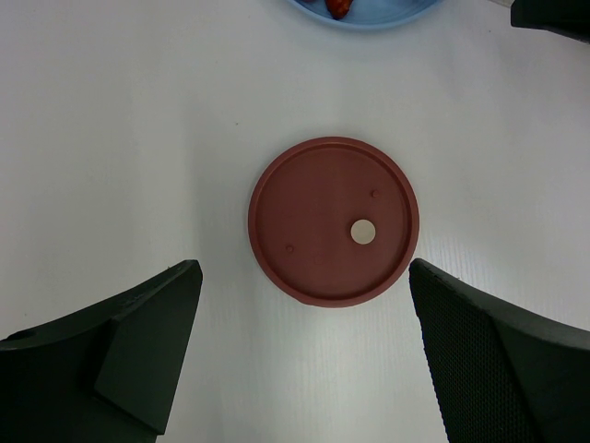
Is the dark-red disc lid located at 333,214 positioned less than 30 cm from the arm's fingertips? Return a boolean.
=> True
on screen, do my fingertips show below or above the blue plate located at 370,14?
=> Below.
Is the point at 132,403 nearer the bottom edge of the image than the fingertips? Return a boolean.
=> True.
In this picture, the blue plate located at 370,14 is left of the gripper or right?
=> Right.
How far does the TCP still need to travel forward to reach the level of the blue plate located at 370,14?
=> 26.7 cm.
